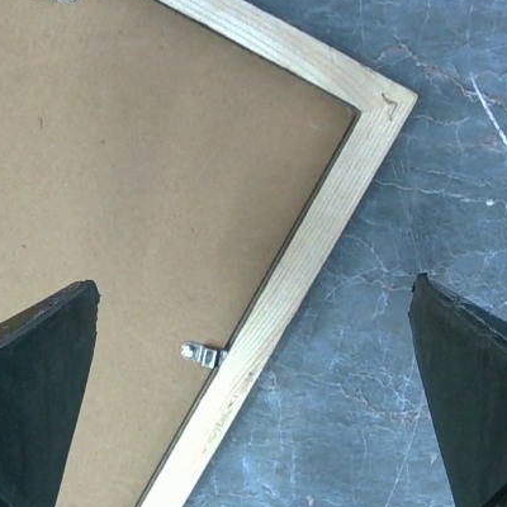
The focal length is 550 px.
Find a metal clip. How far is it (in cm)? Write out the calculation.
Pixel: (207, 355)
Opposite edges: (180, 350), (222, 360)
Span in the image = sqrt((222 - 180)^2 + (360 - 350)^2) = 43 px
True span ≈ 1.9 cm
Depth = focal length * true span / span in the image = 550 * 1.9 / 43 = 24.3 cm
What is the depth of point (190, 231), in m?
0.230
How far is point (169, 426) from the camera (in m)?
0.244
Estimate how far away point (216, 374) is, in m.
0.231
